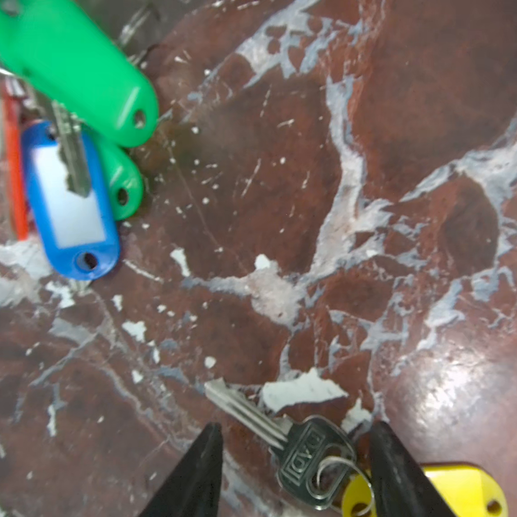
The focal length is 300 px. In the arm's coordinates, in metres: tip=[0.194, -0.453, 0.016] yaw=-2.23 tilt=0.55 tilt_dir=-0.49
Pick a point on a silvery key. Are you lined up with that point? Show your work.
Silvery key: at (299, 454)
Going straight down, the gripper lands at: (294, 439)
Gap right in the image ~ 0.002 m
Gap up in the image ~ -0.004 m
Image right, in the arm's axes = (cos(yaw), sin(yaw)) = (cos(-2.23), sin(-2.23)) = (-0.612, -0.790)
Image up, in the arm's axes = (-sin(yaw), cos(yaw)) = (0.790, -0.612)
Move = gap right * image right + gap up * image up = 0.002 * (-0.612, -0.790) + (-0.004) * (0.790, -0.612) = (-0.004, 0.001) m
Goal = tip + move = (0.194, -0.453) + (-0.004, 0.001) = (0.190, -0.452) m
Distance to move = sqrt((-0.004)**2 + 0.001**2) = 0.004 m
Lined up (within 0.02 m)? 0.004 < 0.02, so yes
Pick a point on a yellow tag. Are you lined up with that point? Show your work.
Yellow tag: at (468, 491)
Going straight down, the gripper lands at: (294, 439)
Gap right in the image ~ 0.053 m
Gap up in the image ~ -0.013 m
Image right, in the arm's axes = (cos(yaw), sin(yaw)) = (cos(-2.23), sin(-2.23)) = (-0.612, -0.790)
Image up, in the arm's axes = (-sin(yaw), cos(yaw)) = (0.790, -0.612)
Move = gap right * image right + gap up * image up = 0.053 * (-0.612, -0.790) + (-0.013) * (0.790, -0.612) = (-0.043, -0.034) m
Goal = tip + move = (0.194, -0.453) + (-0.043, -0.034) = (0.151, -0.487) m
Distance to move = sqrt((-0.043)**2 + (-0.034)**2) = 0.055 m
Lined up (within 0.02 m)? 0.055 >= 0.02, so no
